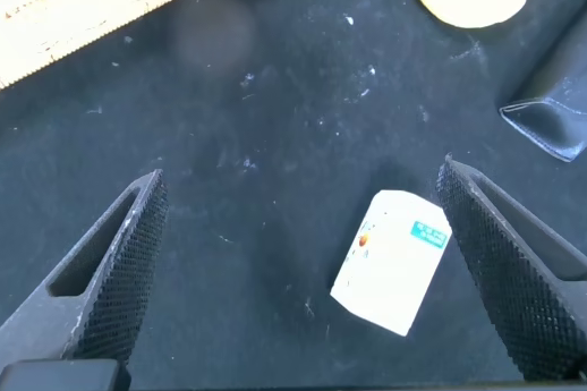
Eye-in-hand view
**Tell me the width of the carton in the real world.
a: 0.010m b: 0.051m c: 0.017m d: 0.030m**
b: 0.051m

**Please, the length of the carton?
a: 0.044m b: 0.078m**
b: 0.078m

**Can you tell how far the carton is from the camera?
a: 0.148m b: 0.215m**
b: 0.215m

